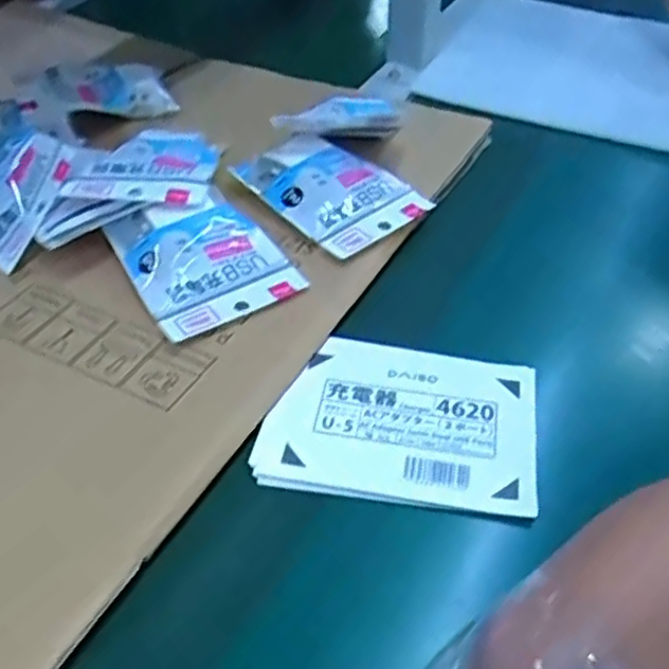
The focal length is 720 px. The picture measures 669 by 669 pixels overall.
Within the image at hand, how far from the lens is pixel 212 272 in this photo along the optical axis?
467mm

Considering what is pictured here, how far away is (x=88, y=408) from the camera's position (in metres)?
0.510

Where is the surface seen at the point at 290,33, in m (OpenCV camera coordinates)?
(-0.079, -0.546, 1.318)

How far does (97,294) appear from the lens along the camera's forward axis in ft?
1.564

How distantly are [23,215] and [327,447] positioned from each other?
27.9 cm

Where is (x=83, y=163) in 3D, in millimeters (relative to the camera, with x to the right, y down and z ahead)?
(-179, -122, 519)

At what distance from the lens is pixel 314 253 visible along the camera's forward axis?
0.497 meters

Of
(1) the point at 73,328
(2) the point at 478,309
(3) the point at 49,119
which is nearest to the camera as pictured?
(1) the point at 73,328

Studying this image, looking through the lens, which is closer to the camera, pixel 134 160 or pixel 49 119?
pixel 134 160

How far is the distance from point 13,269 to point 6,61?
0.299 m

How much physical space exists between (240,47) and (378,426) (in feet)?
3.690

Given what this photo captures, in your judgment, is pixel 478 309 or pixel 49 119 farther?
pixel 478 309

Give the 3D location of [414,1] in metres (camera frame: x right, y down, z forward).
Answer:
(0.077, -0.321, 0.700)

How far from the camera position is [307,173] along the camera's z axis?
0.528m

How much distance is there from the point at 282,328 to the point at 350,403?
106mm

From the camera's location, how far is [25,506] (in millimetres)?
482

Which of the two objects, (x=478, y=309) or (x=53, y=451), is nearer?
(x=53, y=451)

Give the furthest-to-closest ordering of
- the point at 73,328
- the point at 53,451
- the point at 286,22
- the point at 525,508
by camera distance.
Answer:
the point at 286,22 → the point at 53,451 → the point at 73,328 → the point at 525,508

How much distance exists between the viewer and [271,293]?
463 millimetres

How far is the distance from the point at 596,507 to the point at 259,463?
480mm

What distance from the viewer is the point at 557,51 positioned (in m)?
0.826

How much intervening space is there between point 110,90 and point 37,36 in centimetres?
19.9

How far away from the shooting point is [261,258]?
0.483m
